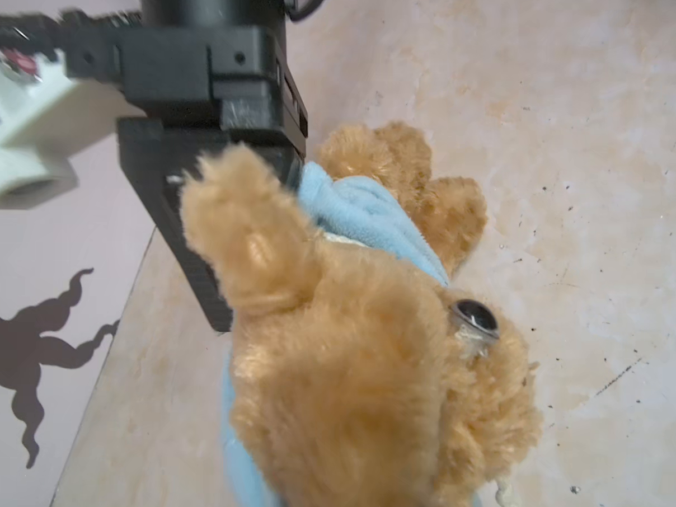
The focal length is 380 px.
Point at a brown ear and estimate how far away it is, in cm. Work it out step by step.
Pixel: (449, 216)
Edge pixels: (432, 181), (474, 246)
Span in the image = √((474 − 432)² + (246 − 181)²) = 77 px
Actual span ≈ 5.7 cm
Depth = focal length × actual span ÷ span in the image = 380 × 5.7 ÷ 77 = 28.1 cm
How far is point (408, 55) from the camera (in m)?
0.444
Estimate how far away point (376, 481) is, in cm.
7.4
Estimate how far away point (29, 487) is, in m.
0.484
